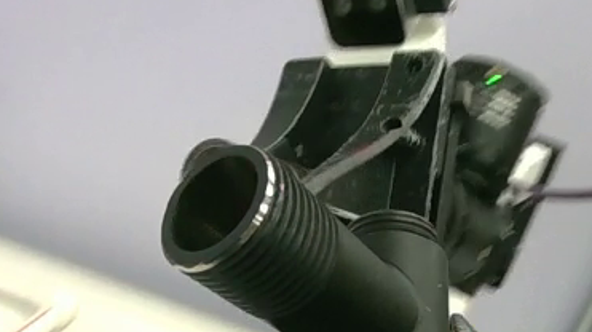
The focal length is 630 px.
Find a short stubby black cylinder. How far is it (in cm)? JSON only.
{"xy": [248, 230], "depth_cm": 7.6}
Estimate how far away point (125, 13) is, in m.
0.771
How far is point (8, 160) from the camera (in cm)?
85.0
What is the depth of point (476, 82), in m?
0.326
